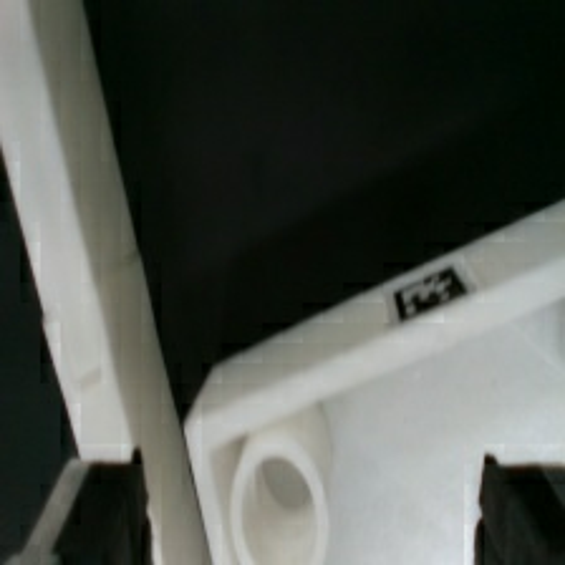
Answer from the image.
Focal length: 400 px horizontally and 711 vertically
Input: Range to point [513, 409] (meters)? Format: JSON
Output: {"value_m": 0.142}
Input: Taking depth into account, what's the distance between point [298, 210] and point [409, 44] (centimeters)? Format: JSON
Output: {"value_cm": 4.9}
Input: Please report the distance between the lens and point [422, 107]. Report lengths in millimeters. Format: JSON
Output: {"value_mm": 135}
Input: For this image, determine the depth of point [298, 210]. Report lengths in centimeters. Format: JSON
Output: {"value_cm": 14.6}
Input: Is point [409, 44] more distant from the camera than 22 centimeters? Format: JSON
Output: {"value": false}
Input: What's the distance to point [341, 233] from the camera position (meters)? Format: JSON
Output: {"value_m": 0.145}
